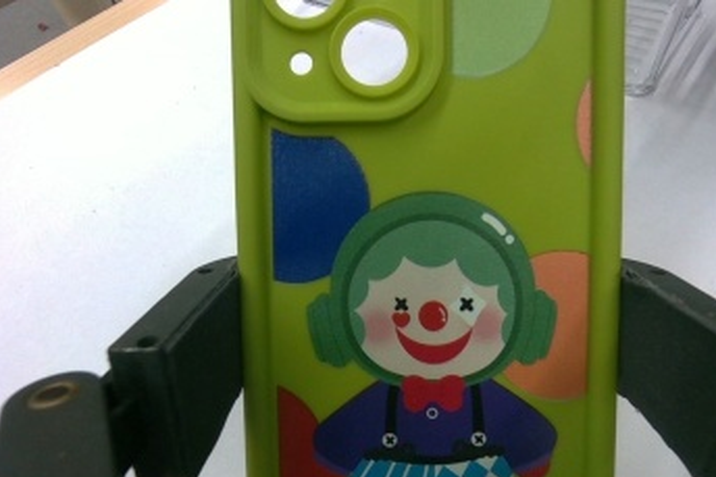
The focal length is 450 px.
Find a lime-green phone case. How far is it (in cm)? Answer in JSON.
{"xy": [427, 109], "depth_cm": 7.9}
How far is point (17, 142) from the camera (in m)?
0.28
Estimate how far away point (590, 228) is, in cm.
8.1
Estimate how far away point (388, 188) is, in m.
0.08
